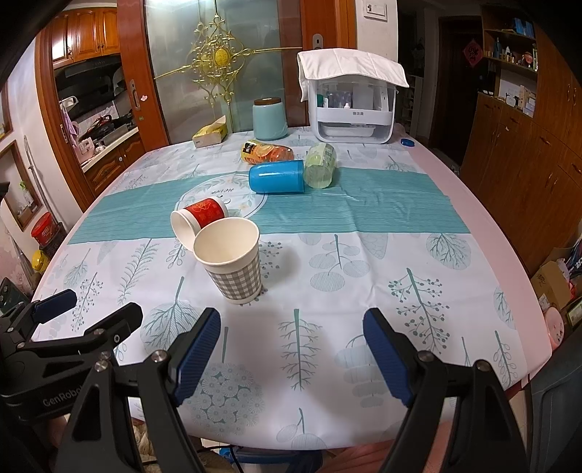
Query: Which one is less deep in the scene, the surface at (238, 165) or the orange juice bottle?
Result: The orange juice bottle.
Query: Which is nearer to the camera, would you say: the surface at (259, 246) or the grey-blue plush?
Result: Grey-blue plush not visible.
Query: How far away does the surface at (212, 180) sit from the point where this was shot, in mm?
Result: 492 mm.
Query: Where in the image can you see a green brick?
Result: No green brick in view.
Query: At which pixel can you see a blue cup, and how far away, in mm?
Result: (277, 177), 389 mm
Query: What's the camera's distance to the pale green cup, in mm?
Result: 396 mm.
